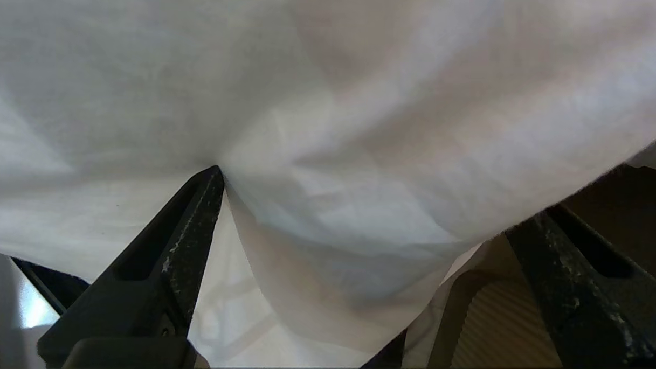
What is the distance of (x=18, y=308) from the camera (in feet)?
1.196

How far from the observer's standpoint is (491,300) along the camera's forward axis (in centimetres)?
53.8

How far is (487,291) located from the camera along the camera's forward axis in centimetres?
55.4

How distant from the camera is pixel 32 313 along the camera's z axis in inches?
14.37

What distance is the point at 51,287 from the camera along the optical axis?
37.9cm
